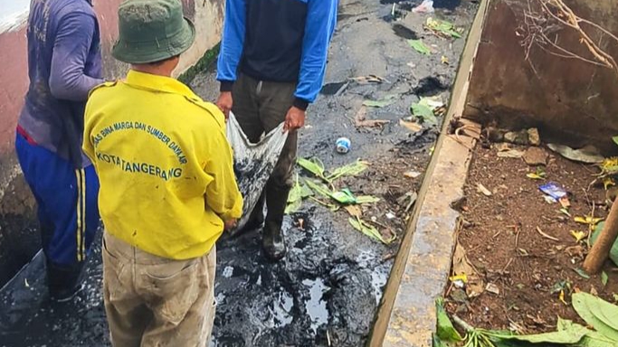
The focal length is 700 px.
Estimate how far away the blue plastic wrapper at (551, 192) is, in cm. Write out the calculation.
Edge pixels: (541, 184), (566, 197)
Real size ≈ 18.0 cm
Size in pixels = √((566 - 541)² + (197 - 184)²) = 28 px
Depth = focal length · real size / size in pixels = 700 · 18.0 / 28 = 450.0 cm
